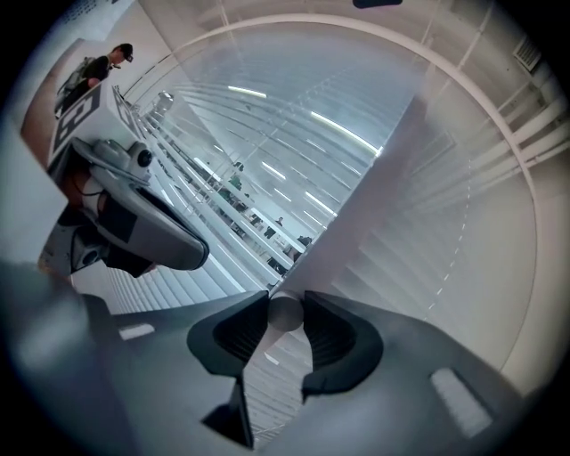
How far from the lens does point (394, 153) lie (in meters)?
0.114

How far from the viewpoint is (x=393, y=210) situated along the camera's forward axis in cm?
13.1

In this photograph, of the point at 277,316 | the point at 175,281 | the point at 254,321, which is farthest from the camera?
the point at 175,281

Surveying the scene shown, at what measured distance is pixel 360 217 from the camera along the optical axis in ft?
0.364

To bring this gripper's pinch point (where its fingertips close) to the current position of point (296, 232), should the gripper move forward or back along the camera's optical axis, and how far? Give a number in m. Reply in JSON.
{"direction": "forward", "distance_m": 0.046}

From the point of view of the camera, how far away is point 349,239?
0.359 feet

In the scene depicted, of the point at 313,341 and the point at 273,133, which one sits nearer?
the point at 313,341

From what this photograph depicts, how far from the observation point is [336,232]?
0.110 metres

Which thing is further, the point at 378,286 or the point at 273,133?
the point at 273,133

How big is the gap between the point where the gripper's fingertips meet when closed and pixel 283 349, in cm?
8.5

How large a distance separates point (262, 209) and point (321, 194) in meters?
0.074

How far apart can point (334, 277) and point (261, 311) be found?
0.213 ft

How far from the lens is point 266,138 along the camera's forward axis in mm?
177

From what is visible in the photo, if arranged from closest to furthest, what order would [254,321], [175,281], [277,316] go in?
1. [254,321]
2. [277,316]
3. [175,281]

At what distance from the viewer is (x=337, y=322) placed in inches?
2.42

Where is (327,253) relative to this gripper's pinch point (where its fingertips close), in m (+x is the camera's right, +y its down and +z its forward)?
(0.042, -0.030, 0.002)

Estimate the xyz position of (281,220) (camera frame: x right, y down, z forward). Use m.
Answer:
(-0.005, -0.007, 0.158)

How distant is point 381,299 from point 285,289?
0.113 meters

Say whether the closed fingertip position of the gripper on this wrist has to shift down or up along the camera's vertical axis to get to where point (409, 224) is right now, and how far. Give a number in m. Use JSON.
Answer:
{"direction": "up", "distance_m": 0.054}

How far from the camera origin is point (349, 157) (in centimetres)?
15.6

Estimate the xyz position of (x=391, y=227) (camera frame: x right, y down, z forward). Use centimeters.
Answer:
(11.9, 0.2, 12.9)

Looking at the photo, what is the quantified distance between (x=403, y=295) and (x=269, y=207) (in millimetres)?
195

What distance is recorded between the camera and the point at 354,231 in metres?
0.110

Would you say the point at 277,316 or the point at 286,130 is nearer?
the point at 277,316

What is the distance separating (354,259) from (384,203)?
0.064 m

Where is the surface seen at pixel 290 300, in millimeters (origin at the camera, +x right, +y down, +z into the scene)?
(4, 57, 95)

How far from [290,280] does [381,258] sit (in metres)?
0.102
